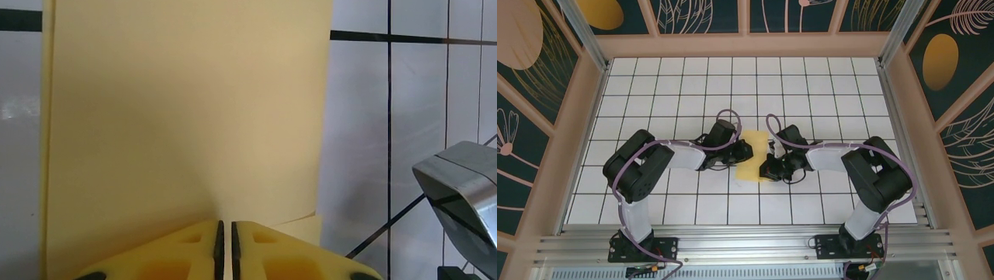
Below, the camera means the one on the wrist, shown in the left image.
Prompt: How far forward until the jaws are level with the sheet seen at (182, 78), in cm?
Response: 1.4cm

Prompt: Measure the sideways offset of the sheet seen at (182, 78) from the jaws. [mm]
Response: left: 12mm

